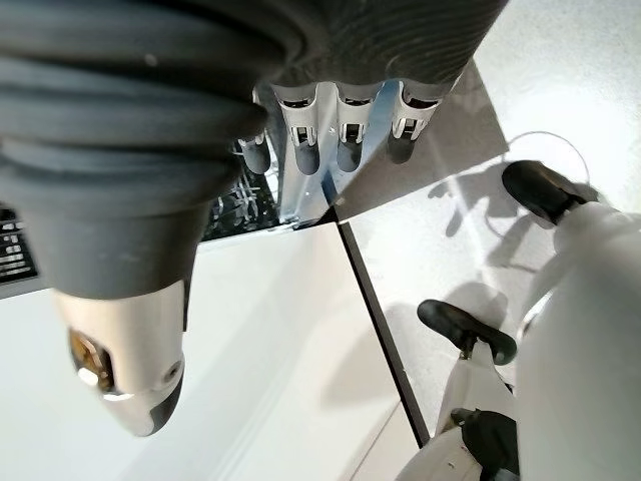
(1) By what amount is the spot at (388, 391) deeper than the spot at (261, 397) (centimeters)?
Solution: 25.1cm, approximately.
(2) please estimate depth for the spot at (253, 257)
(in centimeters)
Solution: Somewhere near 52.8cm.
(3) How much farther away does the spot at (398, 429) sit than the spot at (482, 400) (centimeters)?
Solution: That's about 30.5cm.
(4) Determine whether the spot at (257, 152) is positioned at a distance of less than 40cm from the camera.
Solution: yes
